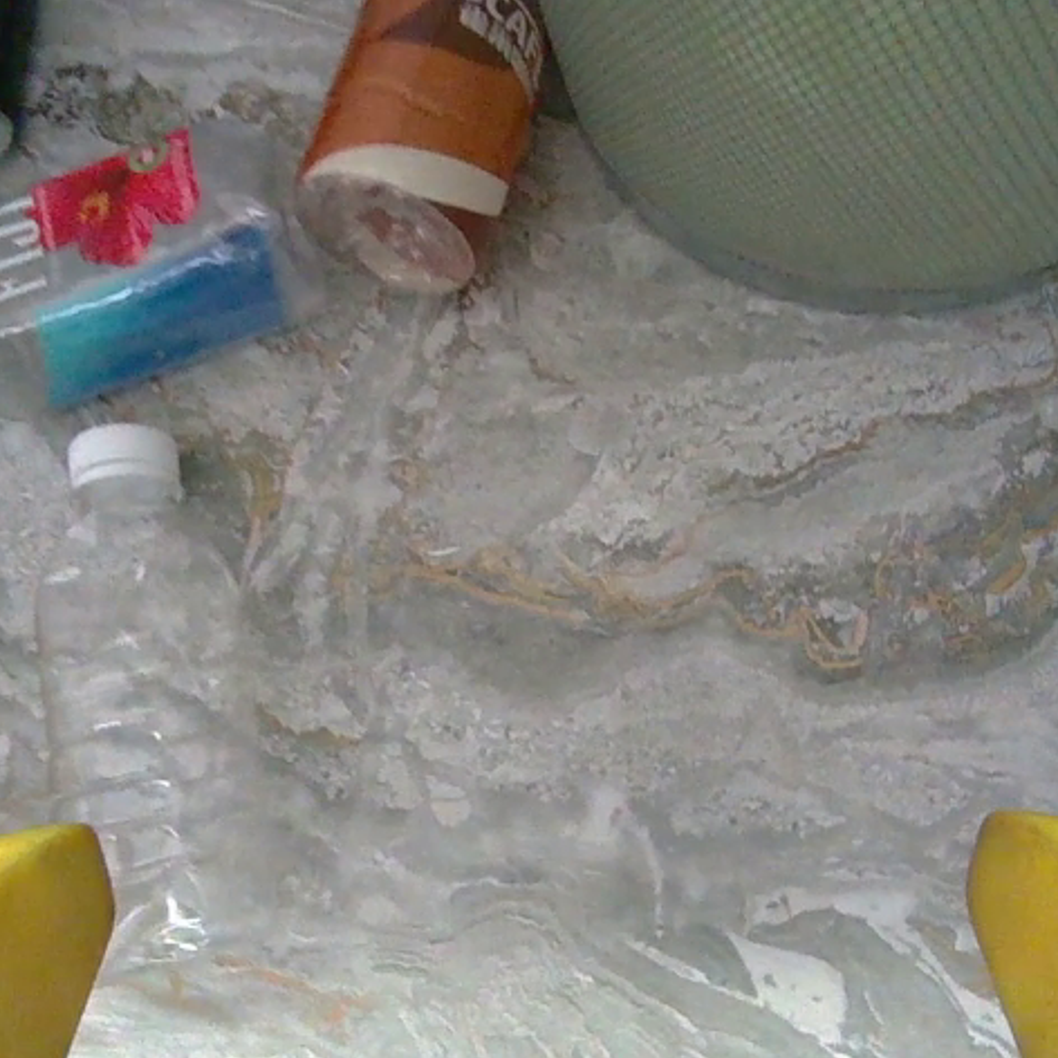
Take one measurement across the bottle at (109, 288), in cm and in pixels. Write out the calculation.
Actual size ≈ 6.5 cm
Opposite edges: (68, 173), (143, 380)
Size in the image = √((143 − 68)² + (380 − 173)²) = 220 px
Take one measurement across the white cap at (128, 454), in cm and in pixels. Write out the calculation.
Actual size ≈ 3.2 cm
Opposite edges: (68, 456), (177, 454)
Size in the image = √((177 − 68)² + (456 − 454)²) = 109 px
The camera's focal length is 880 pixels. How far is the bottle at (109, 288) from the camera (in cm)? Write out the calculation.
Distance from the camera = focal length × actual size ÷ size in the image = 880 × 6.5 ÷ 220 = 26.0 cm
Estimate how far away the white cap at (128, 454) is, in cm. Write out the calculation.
Distance from the camera = focal length × actual size ÷ size in the image = 880 × 3.2 ÷ 109 = 25.8 cm
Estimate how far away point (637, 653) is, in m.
0.262
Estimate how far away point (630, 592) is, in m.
0.265
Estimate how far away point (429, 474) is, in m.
0.280
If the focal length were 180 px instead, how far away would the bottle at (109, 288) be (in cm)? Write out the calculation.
Distance from the camera = focal length × actual size ÷ size in the image = 180 × 6.5 ÷ 220 = 5.3 cm
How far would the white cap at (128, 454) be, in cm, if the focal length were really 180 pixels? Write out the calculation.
Distance from the camera = focal length × actual size ÷ size in the image = 180 × 3.2 ÷ 109 = 5.3 cm
